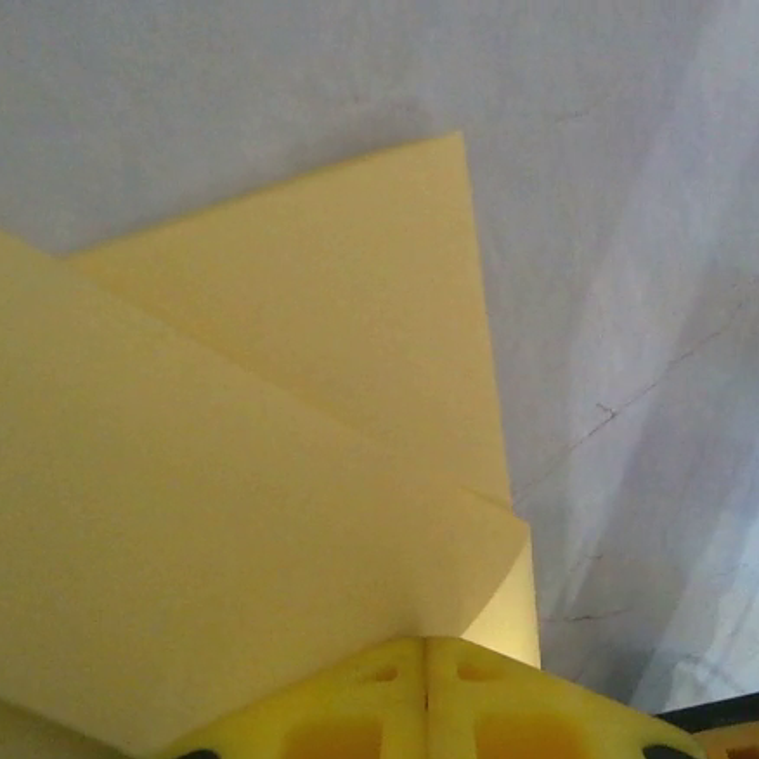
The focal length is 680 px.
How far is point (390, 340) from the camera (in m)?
0.08
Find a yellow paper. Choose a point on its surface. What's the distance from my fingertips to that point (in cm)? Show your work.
Where the fingertips would meet: at (425, 675), depth: about 9.3 cm
Yellow paper: at (130, 541), depth: about 6.1 cm
Forward = object depth - fingertip depth = 6.1 - 9.3 = -3.2 cm
Right of the fingertips: about -2.7 cm
Down from the fingertips: about -2.4 cm
Straight-line distance = sqrt(forward^2 + right^2 + down^2) = sqrt((-3.2)^2 + (-2.7)^2 + (-2.4)^2) = 4.8 cm
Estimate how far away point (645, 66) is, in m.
0.11
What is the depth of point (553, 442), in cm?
11.3
